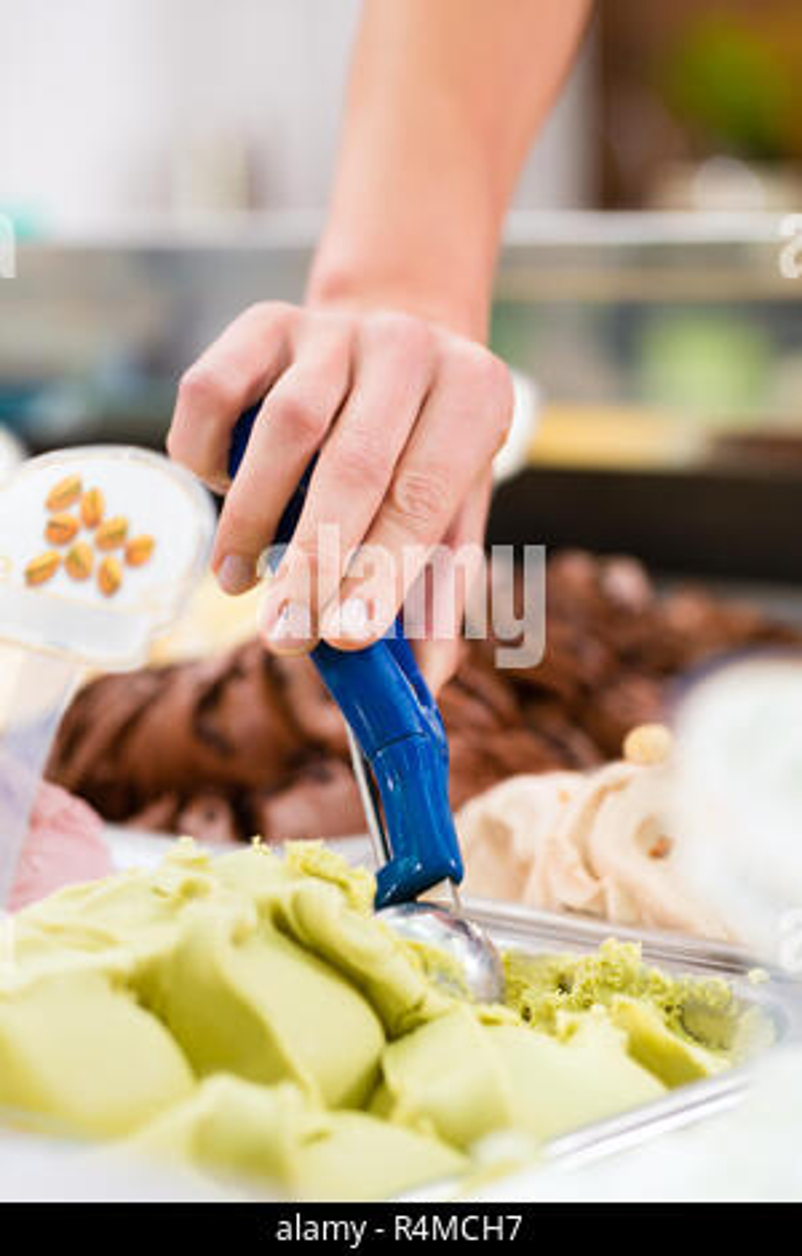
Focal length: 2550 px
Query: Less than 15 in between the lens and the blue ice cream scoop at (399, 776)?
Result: no
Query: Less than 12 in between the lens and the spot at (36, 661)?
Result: no
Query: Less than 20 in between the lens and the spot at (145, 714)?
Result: no
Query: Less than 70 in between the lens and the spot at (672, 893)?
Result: yes
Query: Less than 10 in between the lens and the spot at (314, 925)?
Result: no
